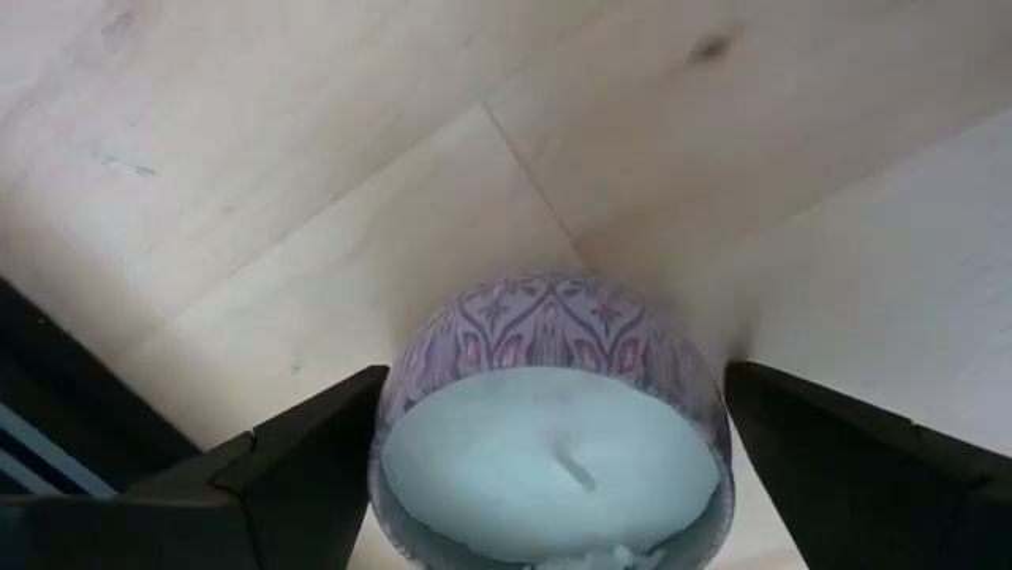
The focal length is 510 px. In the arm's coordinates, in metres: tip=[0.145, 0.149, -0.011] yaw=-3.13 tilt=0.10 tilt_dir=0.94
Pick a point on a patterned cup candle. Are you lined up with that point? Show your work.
Patterned cup candle: pixel (554, 428)
Going straight down, the gripper lands at: (557, 379)
Offset right in the picture: about -0.001 m
Offset up in the picture: about 0.007 m, after correcting for the viewing angle (in raw pixels, the point is below the landing spot)
Picture right, in the arm's axes = (cos(yaw), sin(yaw)) = (cos(-3.13), sin(-3.13)) = (-1.000, -0.012)
Picture up, in the arm's axes = (-sin(yaw), cos(yaw)) = (0.012, -1.000)
Move = offset right * picture right + offset up * picture up = -0.001 * (-1.000, -0.012) + 0.007 * (0.012, -1.000) = (0.001, -0.007) m
Goal = tip + move = (0.145, 0.149) + (0.001, -0.007) = (0.146, 0.142) m
Distance to move = sqrt(0.001^2 + (-0.007)^2) = 0.007 m
Lined up (within 0.02 m)? 0.007 < 0.02, so yes
